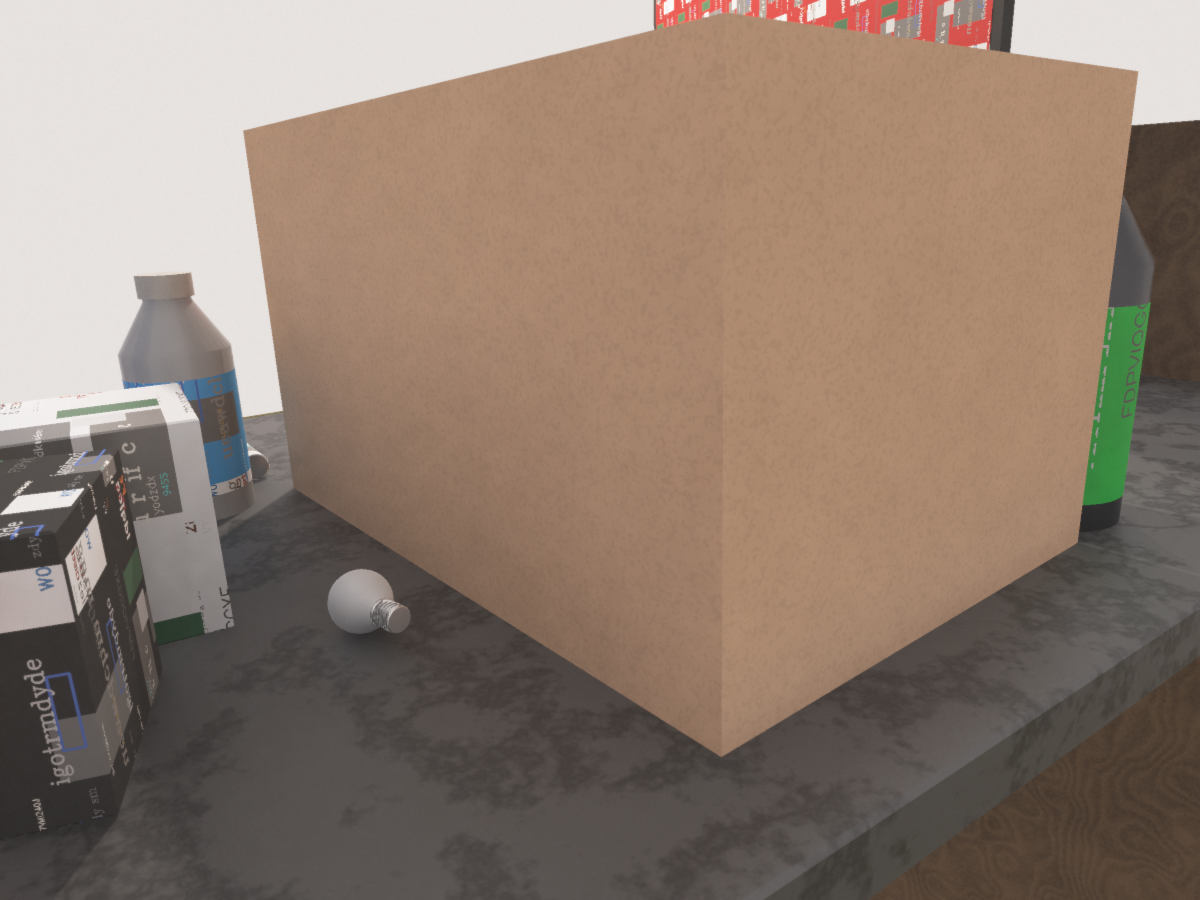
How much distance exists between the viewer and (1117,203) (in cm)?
38.9

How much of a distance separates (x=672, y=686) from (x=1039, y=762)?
13.7cm

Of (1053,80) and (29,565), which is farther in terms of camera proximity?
(1053,80)

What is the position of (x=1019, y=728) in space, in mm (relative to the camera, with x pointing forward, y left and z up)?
(294, -142, -95)

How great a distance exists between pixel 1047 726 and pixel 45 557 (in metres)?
0.33

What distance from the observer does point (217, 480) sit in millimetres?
509

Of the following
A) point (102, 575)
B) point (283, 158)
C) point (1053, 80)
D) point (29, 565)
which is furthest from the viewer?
point (283, 158)

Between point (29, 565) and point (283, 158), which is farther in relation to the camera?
point (283, 158)

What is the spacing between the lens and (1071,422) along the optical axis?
15.90 inches

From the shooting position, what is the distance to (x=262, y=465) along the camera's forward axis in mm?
586

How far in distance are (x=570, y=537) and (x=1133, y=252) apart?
1.014ft

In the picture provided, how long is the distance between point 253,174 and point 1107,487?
0.50m

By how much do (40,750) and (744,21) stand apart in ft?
0.93

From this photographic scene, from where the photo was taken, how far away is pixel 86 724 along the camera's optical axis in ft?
0.84

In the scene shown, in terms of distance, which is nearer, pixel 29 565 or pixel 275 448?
pixel 29 565

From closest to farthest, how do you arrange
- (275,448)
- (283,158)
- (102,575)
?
(102,575) → (283,158) → (275,448)

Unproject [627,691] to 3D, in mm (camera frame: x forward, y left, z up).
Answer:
(316, -10, -88)

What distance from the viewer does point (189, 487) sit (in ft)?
1.18

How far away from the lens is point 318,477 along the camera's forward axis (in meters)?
0.53

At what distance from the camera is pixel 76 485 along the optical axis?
0.28 meters

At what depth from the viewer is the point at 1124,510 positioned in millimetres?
478

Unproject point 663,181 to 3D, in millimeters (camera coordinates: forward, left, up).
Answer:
(249, -18, 77)

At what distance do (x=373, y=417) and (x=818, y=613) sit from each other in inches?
9.84
